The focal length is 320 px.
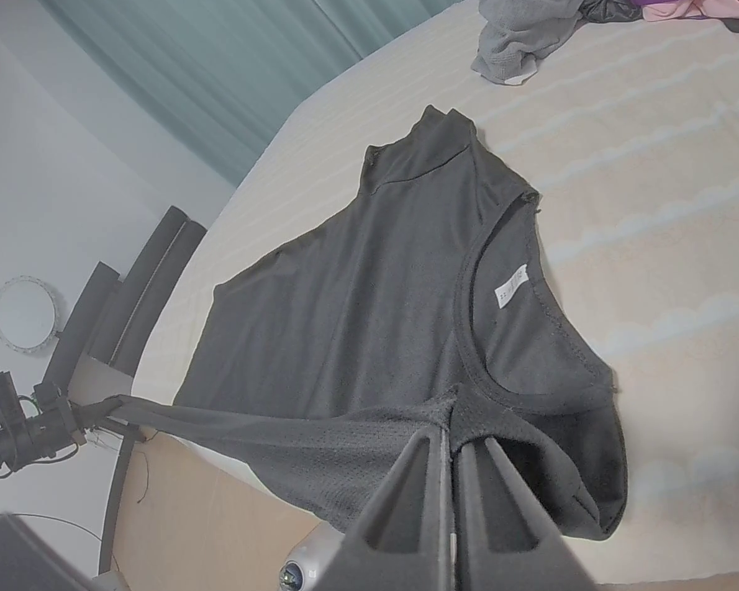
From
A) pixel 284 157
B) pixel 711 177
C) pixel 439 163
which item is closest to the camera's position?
pixel 711 177

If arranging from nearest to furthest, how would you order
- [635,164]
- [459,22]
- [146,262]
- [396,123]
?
[635,164], [396,123], [459,22], [146,262]

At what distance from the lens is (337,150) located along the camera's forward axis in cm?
61.9

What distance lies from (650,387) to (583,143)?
0.22 m

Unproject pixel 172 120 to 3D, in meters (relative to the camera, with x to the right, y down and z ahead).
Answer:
(-1.562, -1.256, 2.110)

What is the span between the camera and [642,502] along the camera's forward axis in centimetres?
10.4

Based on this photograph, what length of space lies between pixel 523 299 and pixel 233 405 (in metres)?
0.36

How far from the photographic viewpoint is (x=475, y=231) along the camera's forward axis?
256mm

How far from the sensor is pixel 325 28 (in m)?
1.36

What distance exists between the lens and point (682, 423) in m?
0.10

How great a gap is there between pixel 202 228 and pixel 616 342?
106.30 inches

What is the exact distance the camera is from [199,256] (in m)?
0.98

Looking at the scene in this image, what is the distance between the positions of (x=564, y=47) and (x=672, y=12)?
16.1cm

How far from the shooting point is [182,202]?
2296 mm

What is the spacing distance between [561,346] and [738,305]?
106mm

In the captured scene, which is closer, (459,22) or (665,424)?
(665,424)

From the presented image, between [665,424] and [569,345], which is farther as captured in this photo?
[569,345]

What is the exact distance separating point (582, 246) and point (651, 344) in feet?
0.28

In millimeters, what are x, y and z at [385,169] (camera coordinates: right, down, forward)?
(19, -170, 420)

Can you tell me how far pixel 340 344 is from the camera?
11.87 inches

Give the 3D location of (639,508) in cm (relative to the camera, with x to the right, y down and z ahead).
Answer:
(12.0, 10.8, 10.4)

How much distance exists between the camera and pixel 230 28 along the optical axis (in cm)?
144.3

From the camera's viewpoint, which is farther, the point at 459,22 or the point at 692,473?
the point at 459,22
